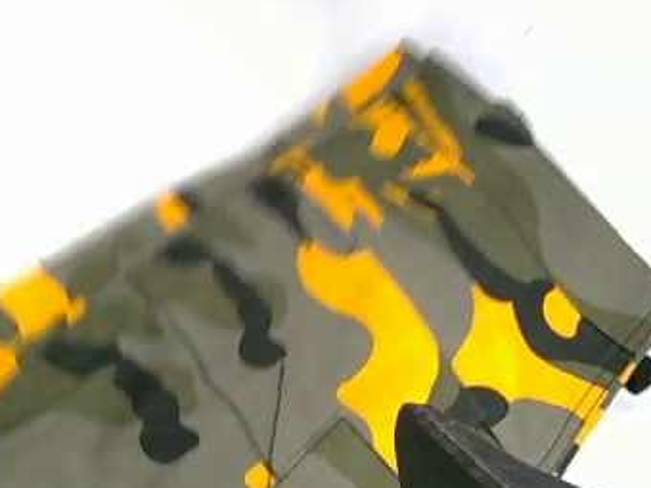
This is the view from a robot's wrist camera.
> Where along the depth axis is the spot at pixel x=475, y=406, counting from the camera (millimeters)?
about 370 mm
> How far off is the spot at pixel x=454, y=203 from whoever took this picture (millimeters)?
about 414 mm
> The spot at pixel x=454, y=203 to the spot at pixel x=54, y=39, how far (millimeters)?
about 220 mm
